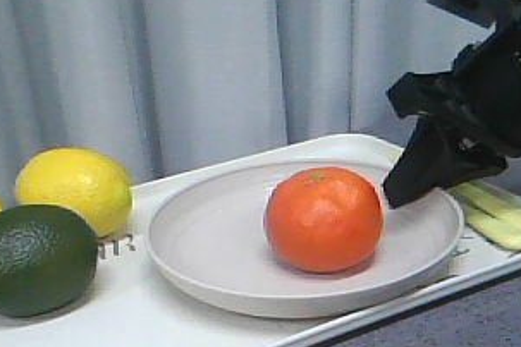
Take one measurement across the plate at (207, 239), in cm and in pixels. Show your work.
True span ≈ 19.5 cm
Opposite edges: (148, 240), (458, 240)
Apparent span = 458 - 148 = 310 px
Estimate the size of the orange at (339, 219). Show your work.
True span ≈ 7.0 cm
Opposite edges: (263, 219), (382, 219)
Apparent span = 382 - 263 = 119 px
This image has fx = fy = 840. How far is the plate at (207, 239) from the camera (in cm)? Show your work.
Depth = focal length × true span / apparent span = 840 × 19.5 / 310 = 52.8 cm
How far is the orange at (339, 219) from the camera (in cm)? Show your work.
Depth = focal length × true span / apparent span = 840 × 7.0 / 119 = 49.4 cm
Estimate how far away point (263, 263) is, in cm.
54.7
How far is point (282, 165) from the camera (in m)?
0.65
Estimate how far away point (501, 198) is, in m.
0.58
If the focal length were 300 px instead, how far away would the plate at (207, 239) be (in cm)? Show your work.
Depth = focal length × true span / apparent span = 300 × 19.5 / 310 = 18.9 cm
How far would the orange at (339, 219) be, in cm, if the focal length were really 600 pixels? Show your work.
Depth = focal length × true span / apparent span = 600 × 7.0 / 119 = 35.3 cm
